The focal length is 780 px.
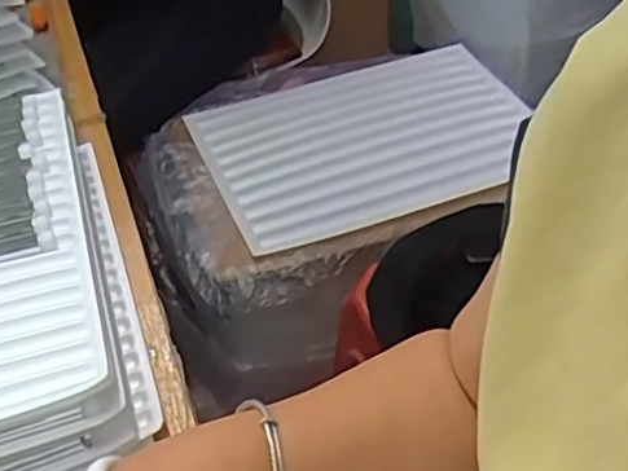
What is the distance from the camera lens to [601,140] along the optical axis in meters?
0.25

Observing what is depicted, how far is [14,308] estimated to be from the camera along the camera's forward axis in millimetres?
462

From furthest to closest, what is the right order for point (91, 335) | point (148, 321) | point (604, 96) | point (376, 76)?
point (376, 76)
point (148, 321)
point (91, 335)
point (604, 96)

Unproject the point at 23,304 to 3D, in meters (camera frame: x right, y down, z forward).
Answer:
(-0.170, 0.041, 0.465)

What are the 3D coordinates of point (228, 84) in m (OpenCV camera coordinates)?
(-0.132, -0.234, 1.213)

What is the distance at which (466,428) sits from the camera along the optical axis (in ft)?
1.26

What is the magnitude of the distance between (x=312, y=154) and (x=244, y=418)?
27.79 inches

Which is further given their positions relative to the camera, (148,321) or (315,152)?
(315,152)

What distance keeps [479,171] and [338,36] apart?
3.507 ft

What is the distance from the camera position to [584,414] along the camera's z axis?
0.817ft

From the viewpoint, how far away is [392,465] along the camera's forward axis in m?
0.38

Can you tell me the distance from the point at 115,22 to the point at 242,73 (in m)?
0.24

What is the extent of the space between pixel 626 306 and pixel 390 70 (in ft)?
3.26

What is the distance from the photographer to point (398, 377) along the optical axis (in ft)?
1.34

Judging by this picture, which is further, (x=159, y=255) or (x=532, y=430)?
(x=159, y=255)

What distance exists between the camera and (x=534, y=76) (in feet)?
6.01

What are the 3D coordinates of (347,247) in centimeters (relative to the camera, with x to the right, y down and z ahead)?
(4.1, 1.5, 93.9)

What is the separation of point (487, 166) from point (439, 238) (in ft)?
0.73

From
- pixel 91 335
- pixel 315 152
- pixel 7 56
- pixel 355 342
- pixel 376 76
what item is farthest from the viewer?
pixel 376 76

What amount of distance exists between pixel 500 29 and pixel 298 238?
1.40 meters

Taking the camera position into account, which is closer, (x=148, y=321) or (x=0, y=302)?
(x=0, y=302)

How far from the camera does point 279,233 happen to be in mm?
945

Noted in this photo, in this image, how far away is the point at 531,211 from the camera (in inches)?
10.60
